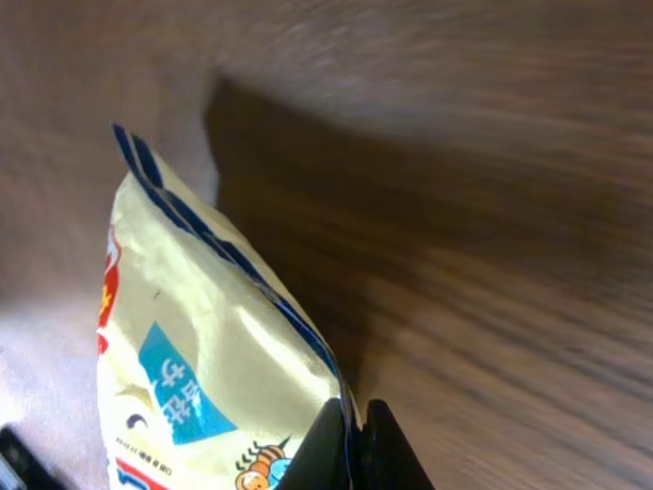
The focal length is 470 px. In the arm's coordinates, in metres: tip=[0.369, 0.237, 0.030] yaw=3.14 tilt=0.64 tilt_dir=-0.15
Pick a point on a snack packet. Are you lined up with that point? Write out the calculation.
Snack packet: at (217, 372)
Where the gripper would land if lowered straight down: (437, 346)
Gap right in the image ≈ -0.031 m
Gap up in the image ≈ 0.005 m (measured in the arm's xy plane; from this camera angle, the point appears below the landing spot)
Image right, in the arm's axes = (cos(yaw), sin(yaw)) = (cos(3.14), sin(3.14)) = (-1.000, 0.002)
Image up, in the arm's axes = (-sin(yaw), cos(yaw)) = (-0.002, -1.000)
Move = gap right * image right + gap up * image up = -0.031 * (-1.000, 0.002) + 0.005 * (-0.002, -1.000) = (0.031, -0.005) m
New position = tip + move = (0.369, 0.237) + (0.031, -0.005) = (0.400, 0.232) m
Distance to move = sqrt(0.031^2 + (-0.005)^2) = 0.031 m
Lined up (within 0.02 m)? 0.031 >= 0.02, so no
